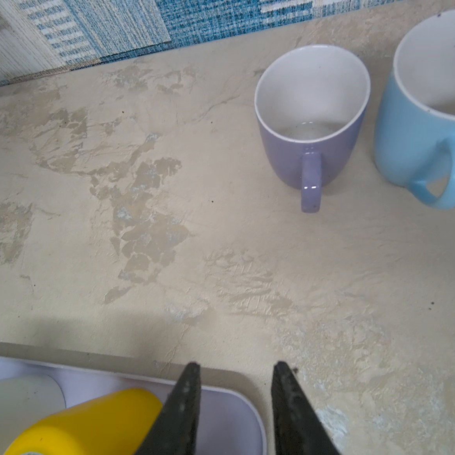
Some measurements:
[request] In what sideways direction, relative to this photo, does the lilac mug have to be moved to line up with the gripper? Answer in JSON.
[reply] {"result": "left"}
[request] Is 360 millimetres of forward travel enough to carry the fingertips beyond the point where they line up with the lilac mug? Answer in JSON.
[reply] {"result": true}
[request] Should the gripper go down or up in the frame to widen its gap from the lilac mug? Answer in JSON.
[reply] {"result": "down"}
